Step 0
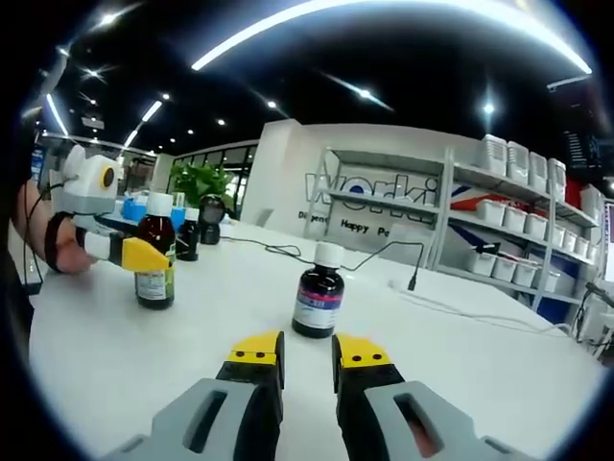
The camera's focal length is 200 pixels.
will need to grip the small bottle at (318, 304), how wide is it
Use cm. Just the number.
4.6
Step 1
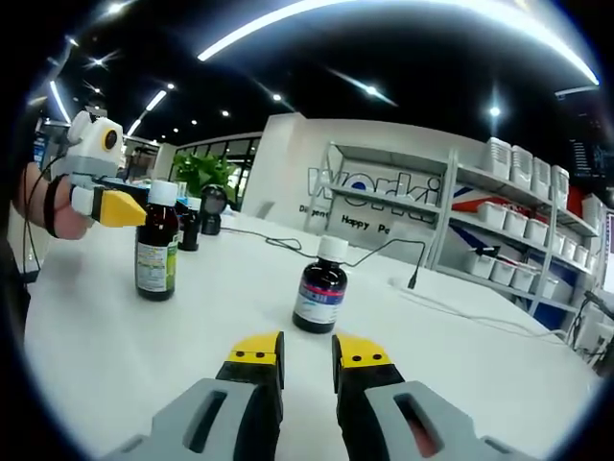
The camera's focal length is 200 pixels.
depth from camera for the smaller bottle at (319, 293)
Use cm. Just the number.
18.7
